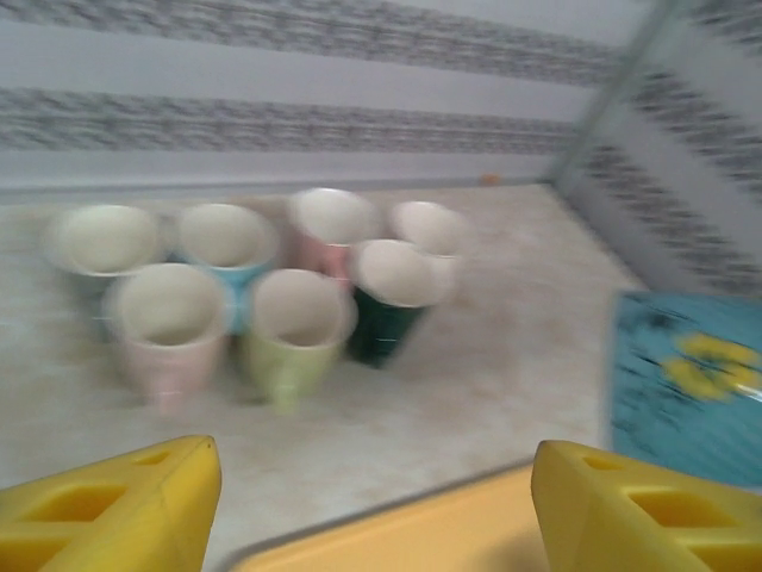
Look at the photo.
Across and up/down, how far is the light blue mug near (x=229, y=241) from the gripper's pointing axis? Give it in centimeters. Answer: Move the gripper 13.8 cm left and 7.9 cm down.
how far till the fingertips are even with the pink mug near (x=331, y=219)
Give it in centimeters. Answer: 38.8 cm in the pointing direction.
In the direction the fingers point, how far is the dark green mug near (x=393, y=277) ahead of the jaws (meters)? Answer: 0.345 m.
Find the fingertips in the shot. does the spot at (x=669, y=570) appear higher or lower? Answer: The spot at (x=669, y=570) is lower in the shot.
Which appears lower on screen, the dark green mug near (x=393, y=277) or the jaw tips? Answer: The jaw tips are lower in the 2D image.
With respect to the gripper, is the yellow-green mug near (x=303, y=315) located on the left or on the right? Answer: Left, no doubt.
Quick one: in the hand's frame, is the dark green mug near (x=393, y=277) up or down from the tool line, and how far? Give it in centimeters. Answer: The up/down move of the end effector in its own frame that lines it up with the dark green mug near (x=393, y=277) is 11.6 cm down.
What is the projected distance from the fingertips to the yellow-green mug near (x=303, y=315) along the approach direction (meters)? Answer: 0.287 m or so.
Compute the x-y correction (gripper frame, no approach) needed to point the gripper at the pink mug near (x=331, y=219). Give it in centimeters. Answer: To center the pink mug near (x=331, y=219) on the tool axis, the gripper moves 4.6 cm left and 7.3 cm down.
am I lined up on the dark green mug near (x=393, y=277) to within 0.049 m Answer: No
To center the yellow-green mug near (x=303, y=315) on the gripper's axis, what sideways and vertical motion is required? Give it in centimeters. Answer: Go 6.4 cm left and 12.7 cm down.
